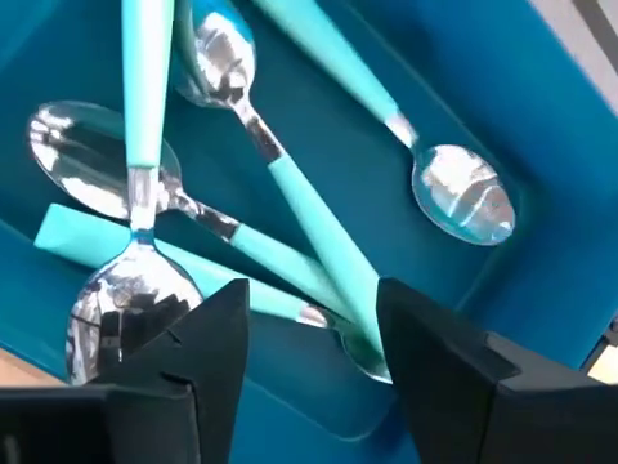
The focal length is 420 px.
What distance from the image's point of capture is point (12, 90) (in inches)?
5.97

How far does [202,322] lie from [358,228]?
140 mm

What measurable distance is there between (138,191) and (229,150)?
61mm

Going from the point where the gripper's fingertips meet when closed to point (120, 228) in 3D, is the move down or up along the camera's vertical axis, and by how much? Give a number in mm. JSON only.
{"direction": "up", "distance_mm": 19}

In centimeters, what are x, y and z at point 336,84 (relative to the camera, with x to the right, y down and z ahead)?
(1.3, -6.8, 19.5)

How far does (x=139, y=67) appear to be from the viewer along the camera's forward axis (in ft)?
0.44

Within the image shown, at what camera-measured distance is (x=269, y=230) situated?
19.3cm

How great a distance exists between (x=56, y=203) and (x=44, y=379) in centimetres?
7.5

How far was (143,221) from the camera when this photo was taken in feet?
0.42

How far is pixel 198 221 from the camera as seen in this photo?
175 millimetres

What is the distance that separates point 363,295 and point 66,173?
0.12 m

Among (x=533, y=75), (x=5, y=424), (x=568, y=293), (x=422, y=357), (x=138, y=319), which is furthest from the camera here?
(x=568, y=293)

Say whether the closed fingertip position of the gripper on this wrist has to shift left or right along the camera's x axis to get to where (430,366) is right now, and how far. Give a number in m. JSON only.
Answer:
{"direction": "right", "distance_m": 0.019}

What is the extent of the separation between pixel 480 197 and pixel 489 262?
4.4cm

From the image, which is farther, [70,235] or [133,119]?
[70,235]

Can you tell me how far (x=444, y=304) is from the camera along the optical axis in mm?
231

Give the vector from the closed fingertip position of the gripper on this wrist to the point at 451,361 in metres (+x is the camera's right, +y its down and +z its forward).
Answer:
(0.020, 0.004, -0.037)

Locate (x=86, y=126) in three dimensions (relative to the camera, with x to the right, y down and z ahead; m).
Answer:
(-0.078, -0.037, 0.143)

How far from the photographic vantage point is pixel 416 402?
87mm

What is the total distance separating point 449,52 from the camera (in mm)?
187

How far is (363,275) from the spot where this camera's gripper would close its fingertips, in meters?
0.07

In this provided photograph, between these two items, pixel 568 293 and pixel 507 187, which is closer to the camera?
pixel 568 293

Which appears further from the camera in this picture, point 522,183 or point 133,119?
point 522,183

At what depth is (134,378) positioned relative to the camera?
0.06m

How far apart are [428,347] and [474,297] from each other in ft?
0.55

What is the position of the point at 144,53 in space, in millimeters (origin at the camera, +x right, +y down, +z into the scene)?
(-55, -59, 136)

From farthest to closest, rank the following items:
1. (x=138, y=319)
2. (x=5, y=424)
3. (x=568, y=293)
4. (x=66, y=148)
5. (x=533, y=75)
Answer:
(x=568, y=293)
(x=533, y=75)
(x=66, y=148)
(x=138, y=319)
(x=5, y=424)
